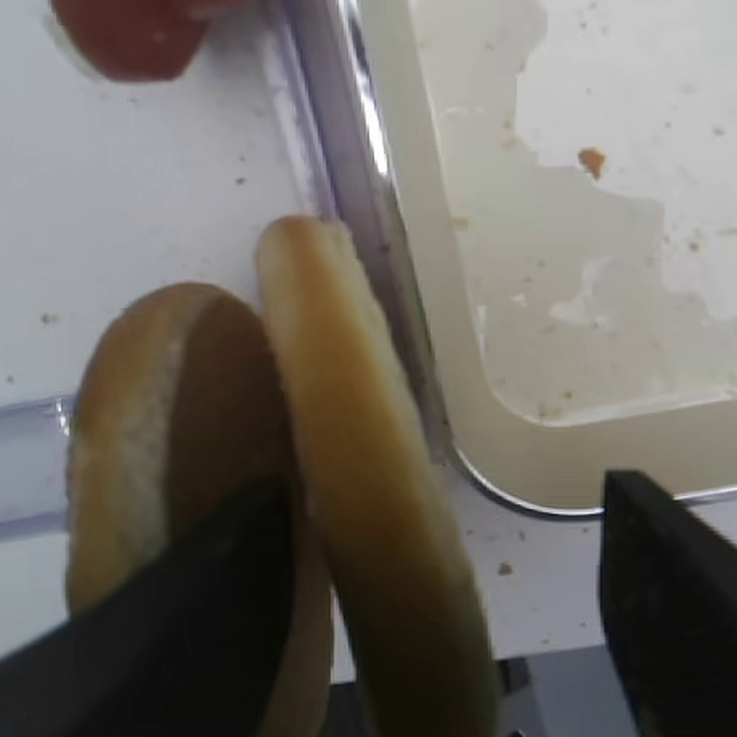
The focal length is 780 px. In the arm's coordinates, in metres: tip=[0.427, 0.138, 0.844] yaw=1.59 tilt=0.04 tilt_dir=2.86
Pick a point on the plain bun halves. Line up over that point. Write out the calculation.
Plain bun halves: pixel (362, 500)
Spot straight below the gripper: (448, 529)
Gap right in the image: about -0.011 m
Gap up in the image: about 0.018 m
Image right, in the arm's axes = (cos(yaw), sin(yaw)) = (cos(1.59), sin(1.59)) = (-0.019, 1.000)
Image up, in the arm's axes = (-sin(yaw), cos(yaw)) = (-1.000, -0.019)
Move = gap right * image right + gap up * image up = -0.011 * (-0.019, 1.000) + 0.018 * (-1.000, -0.019) = (-0.018, -0.011) m
Target = tip + move = (0.427, 0.138) + (-0.018, -0.011) = (0.409, 0.127) m
Distance to move = sqrt((-0.018)^2 + (-0.011)^2) = 0.021 m
Lined up to begin with (within 0.02 m)? 0.021 >= 0.02, so no
